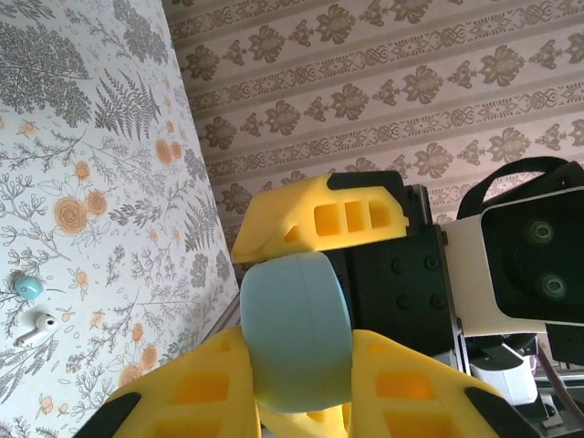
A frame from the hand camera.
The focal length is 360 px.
What's the camera's distance to the teal earbud at column 29, row 287? Use millimeters. 300 millimeters.
Tell me the distance between the camera and the white earbud at column 36, row 329. Use millimeters. 312 millimeters.
Of pixel column 211, row 405 and pixel column 398, row 182, which lies nearer to the camera? Pixel column 211, row 405.
How far away does pixel column 290, row 255 sit from the point where this was shot? Use millimeters. 97 millimeters.
Where along the depth axis is pixel column 556, row 311, counting from the camera? Use millimeters. 120 millimeters.
Tell me how far into the scene pixel column 449, row 276 sits, measured from the camera. Use millimeters. 154 millimeters.
In this picture, how far from the camera is pixel column 113, row 140? Use millimeters. 451 millimeters.
How far into the scene is pixel column 485, row 389, counting from the camera? Use millimeters. 60 millimeters.
